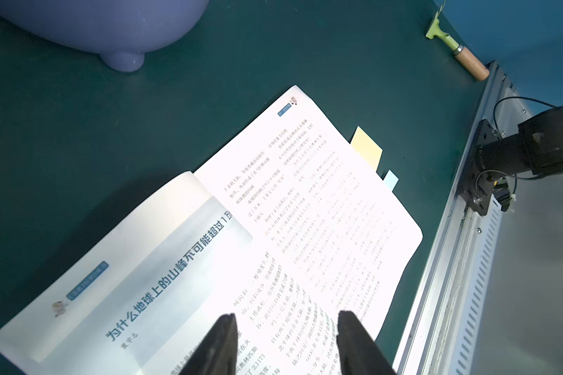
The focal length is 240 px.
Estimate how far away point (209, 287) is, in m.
0.177
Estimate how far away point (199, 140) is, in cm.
22.7
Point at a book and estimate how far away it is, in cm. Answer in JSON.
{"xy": [279, 238], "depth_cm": 23.4}
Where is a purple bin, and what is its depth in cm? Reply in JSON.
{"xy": [113, 5], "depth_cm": 15.1}
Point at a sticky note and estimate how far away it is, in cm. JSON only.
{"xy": [363, 144], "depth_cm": 31.7}
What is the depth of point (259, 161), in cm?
24.5
